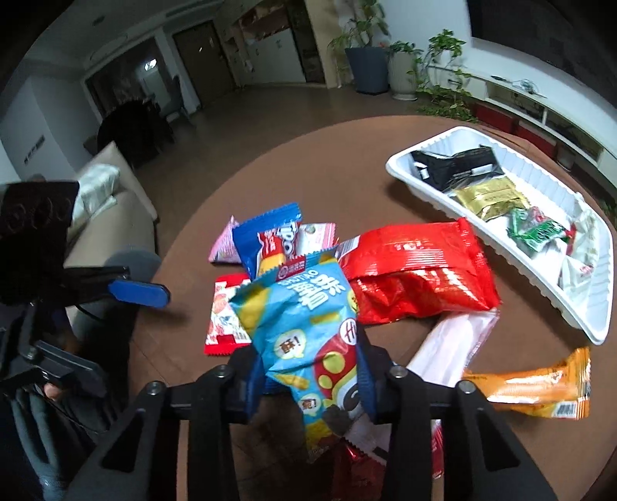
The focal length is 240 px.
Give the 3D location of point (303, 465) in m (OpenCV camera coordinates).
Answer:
(-0.003, 0.131, 0.114)

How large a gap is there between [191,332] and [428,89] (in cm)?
206.4

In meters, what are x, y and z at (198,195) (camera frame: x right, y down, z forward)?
(-0.645, -0.416, 1.238)

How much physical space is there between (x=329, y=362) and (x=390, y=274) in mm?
67

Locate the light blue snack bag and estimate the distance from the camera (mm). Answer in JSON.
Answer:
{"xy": [304, 328], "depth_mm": 98}

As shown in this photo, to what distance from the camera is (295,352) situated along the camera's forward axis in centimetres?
9.5

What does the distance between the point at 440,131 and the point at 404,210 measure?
0.747 feet

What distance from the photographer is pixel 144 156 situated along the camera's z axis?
2132mm

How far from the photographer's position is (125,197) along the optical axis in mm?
770

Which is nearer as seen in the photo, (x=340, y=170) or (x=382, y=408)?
(x=382, y=408)

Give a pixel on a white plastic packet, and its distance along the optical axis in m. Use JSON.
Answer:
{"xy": [451, 347], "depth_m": 0.120}

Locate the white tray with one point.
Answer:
(501, 228)

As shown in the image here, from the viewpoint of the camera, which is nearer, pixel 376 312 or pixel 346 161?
pixel 376 312

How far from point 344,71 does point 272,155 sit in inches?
95.70

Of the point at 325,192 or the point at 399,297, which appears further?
the point at 325,192

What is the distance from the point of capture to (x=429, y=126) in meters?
0.325

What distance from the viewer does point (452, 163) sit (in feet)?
0.662

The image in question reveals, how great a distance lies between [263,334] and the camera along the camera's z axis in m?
0.095

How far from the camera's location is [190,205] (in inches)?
46.96

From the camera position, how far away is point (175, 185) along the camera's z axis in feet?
4.748
